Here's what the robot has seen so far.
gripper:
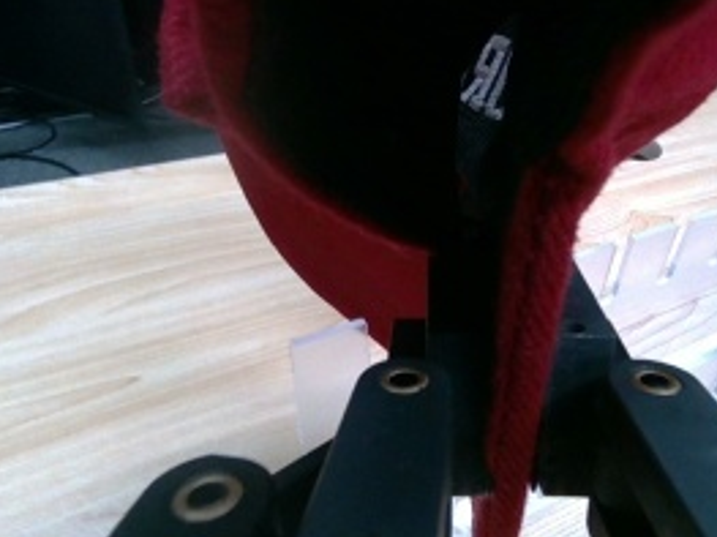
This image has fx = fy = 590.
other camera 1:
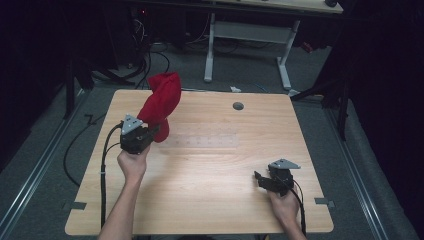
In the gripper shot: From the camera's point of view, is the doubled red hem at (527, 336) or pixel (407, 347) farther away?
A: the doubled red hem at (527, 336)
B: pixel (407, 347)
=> B
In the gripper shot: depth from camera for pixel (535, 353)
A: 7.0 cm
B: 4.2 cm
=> A
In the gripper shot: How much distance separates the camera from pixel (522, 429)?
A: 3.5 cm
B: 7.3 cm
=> B
